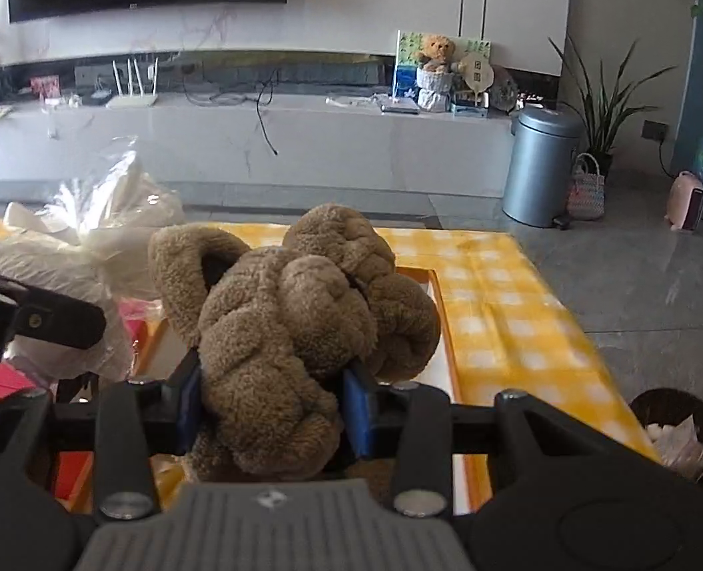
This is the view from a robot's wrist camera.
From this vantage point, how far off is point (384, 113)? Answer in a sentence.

Seen from the camera, point (384, 113) lies at a depth of 1.69 m.

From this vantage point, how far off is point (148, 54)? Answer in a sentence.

Seen from the camera, point (148, 54) lies at a depth of 1.71 m.

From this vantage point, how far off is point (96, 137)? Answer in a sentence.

Seen from the camera, point (96, 137) lies at a depth of 1.64 m.

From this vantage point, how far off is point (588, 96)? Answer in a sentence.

Seen from the camera, point (588, 96) lies at a depth of 1.74 m.

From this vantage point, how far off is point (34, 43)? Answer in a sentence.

Seen from the camera, point (34, 43) lies at a depth of 1.62 m.

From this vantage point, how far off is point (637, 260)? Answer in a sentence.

Seen from the camera, point (637, 260) lies at a depth of 1.57 m.

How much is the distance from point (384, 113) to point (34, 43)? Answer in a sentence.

The real-world distance between point (384, 113) and point (34, 43) is approximately 1.50 m.

